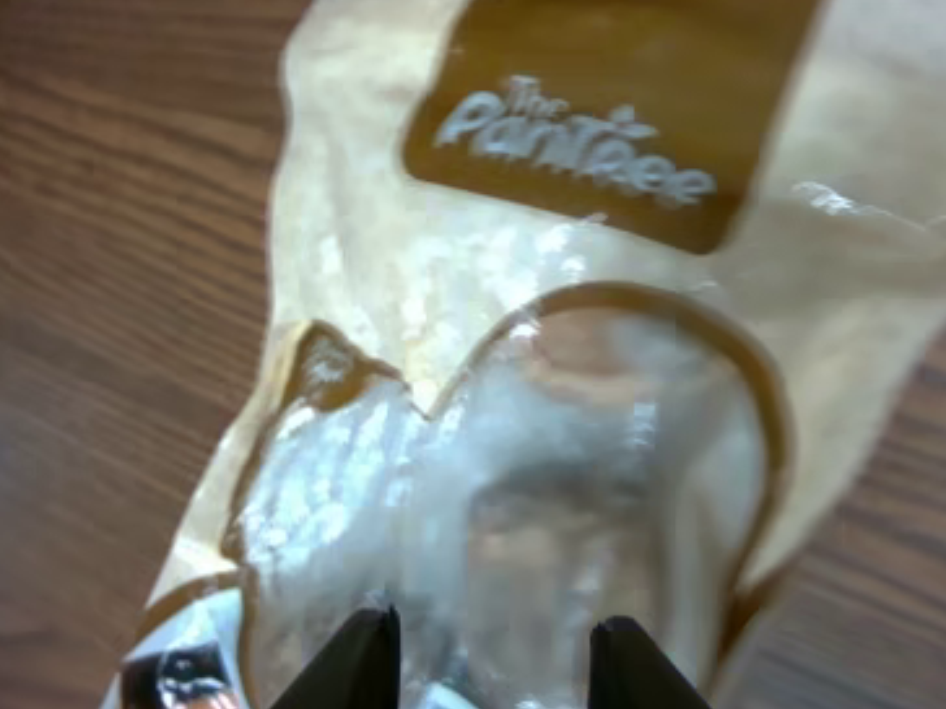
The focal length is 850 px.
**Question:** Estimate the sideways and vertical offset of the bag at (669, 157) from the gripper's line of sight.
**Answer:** Right by 1.2 inches and up by 1.5 inches.

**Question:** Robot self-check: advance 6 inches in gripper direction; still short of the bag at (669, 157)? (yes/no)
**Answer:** No.

